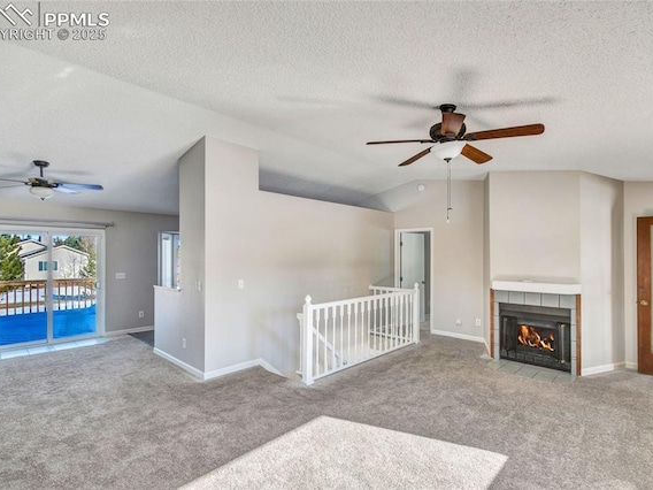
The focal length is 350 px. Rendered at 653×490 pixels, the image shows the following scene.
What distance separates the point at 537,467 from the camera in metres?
2.36

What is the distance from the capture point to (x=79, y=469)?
93.0 inches

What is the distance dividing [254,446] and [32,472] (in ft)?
4.74

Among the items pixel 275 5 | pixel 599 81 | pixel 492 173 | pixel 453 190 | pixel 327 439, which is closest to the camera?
pixel 275 5

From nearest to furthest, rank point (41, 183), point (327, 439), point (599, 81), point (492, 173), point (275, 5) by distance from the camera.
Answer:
point (275, 5) < point (599, 81) < point (327, 439) < point (41, 183) < point (492, 173)

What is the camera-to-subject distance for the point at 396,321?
581 centimetres

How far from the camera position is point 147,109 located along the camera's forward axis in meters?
3.38

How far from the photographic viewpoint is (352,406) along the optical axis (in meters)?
3.30

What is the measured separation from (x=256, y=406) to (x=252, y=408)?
0.06 meters

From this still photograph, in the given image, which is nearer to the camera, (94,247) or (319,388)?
(319,388)

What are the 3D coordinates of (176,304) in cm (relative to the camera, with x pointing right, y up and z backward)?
(-201, -80, -470)

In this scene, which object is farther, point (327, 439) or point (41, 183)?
point (41, 183)

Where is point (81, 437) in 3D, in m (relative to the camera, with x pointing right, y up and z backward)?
(-1.94, -1.52, -2.77)

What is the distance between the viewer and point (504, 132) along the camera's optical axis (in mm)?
2467

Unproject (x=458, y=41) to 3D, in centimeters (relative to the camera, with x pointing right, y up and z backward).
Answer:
(76, 116, -197)

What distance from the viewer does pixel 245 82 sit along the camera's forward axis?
2.78m

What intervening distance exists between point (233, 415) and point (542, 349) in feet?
13.1

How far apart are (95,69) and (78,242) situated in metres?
4.70

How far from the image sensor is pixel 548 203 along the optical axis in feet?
15.1

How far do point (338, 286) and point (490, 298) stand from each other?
2.43 metres

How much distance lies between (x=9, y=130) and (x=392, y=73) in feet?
11.8

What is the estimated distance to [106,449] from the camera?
8.52 ft

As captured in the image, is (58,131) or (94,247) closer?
(58,131)
